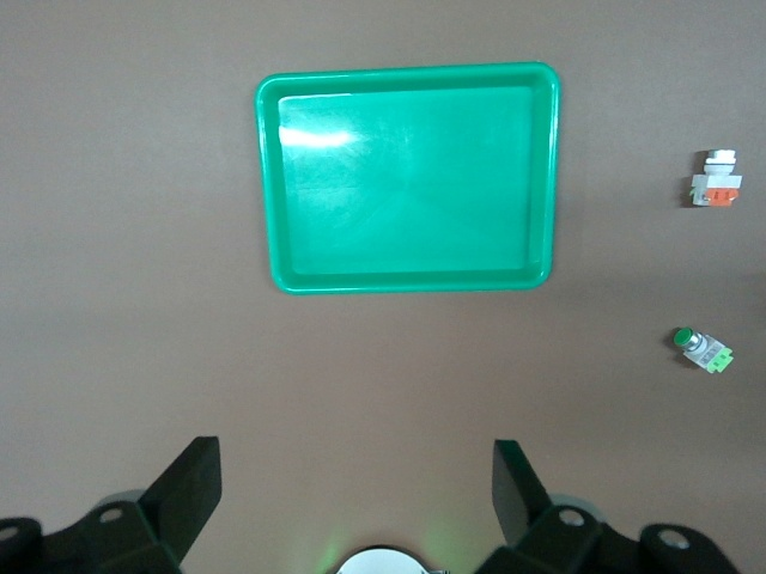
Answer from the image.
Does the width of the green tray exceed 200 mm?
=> Yes
